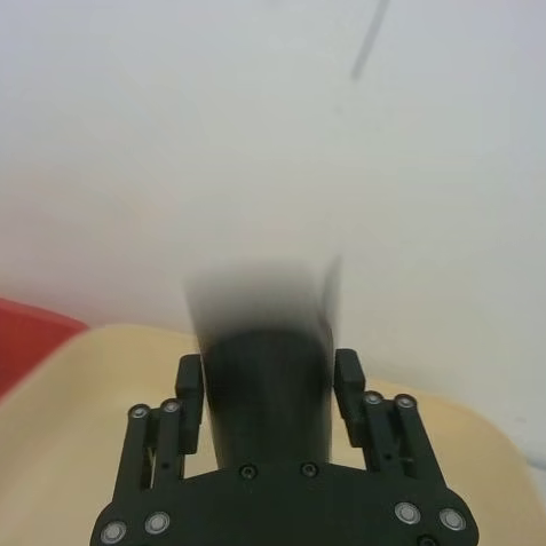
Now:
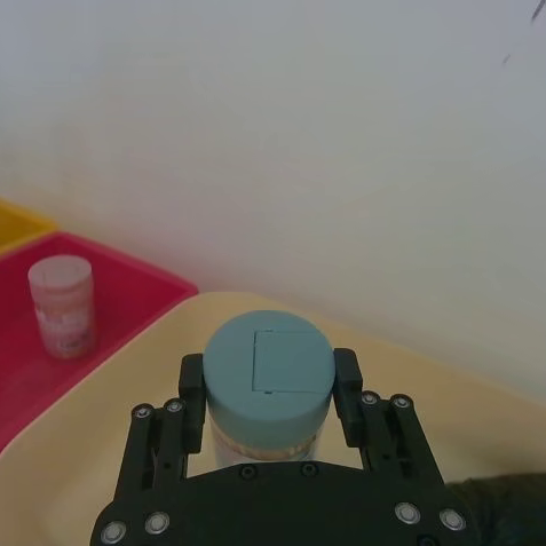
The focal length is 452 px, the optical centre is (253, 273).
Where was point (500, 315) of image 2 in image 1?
[361, 317]
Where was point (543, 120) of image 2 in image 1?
[370, 156]
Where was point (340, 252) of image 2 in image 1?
[222, 277]
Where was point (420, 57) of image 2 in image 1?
[272, 107]
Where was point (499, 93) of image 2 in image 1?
[336, 135]
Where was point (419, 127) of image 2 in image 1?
[277, 164]
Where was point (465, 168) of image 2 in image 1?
[318, 197]
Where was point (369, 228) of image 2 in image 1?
[245, 253]
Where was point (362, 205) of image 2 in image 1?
[237, 234]
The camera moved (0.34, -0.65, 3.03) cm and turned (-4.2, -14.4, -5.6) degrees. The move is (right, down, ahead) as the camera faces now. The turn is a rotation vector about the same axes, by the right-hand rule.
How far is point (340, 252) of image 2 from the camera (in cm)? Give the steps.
Same point in image 1: (222, 277)
Lens distortion: small
With the camera's turn undone = (222, 277) rotated by (4.2, 14.4, 5.6) degrees = (338, 246)
Parallax in y = 246 − 252 = -6 px, too small to triangulate
Depth ≈ 38.5 cm
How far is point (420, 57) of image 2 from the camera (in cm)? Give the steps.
Same point in image 1: (272, 107)
Lens distortion: small
With the camera's turn undone = (272, 107) rotated by (4.2, 14.4, 5.6) degrees = (411, 68)
Parallax in y = 68 − 57 = 11 px
Pixels from centre = 68 − 273 = -205 px
Depth = (focal length × move down − pixels from centre × move ahead) ÷ parallax = (452 × (-0.65) − (-205) × 3.03) ÷ 11 = (-293.8 − (-621.15)) ÷ 11 = 327.35 ÷ 11 = 29.8 cm
